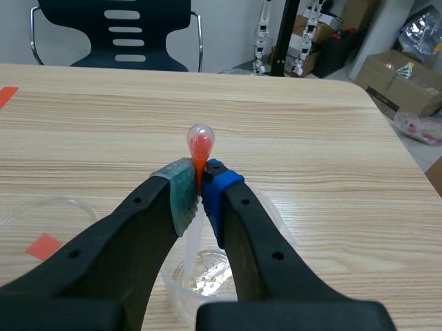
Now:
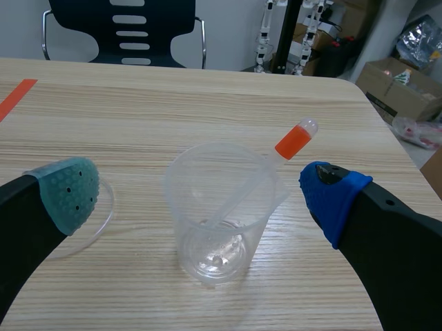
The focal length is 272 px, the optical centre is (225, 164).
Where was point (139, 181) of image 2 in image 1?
hidden
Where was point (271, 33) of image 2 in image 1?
[270, 26]
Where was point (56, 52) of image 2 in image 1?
[46, 49]
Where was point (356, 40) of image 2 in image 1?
[358, 32]
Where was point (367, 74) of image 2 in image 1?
[369, 67]
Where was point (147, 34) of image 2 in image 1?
[141, 30]
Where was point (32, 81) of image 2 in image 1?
[13, 89]
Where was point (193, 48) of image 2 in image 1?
[189, 44]
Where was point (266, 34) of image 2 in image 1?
[265, 27]
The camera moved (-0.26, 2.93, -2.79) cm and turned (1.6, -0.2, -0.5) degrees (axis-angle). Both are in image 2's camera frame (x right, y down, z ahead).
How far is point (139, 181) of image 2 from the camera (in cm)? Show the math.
In image 1: hidden, so can't triangulate
Depth by eye ≈ 29.2 cm
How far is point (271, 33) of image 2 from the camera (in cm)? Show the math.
In image 1: (270, 26)
Lens distortion: small
Without the rotation = (270, 26) rotated by (-1.6, 0.2, 0.5) degrees = (272, 36)
Disparity in y = 36 - 33 = 3 px, too small to triangulate
Depth by eye ≈ 166.0 cm
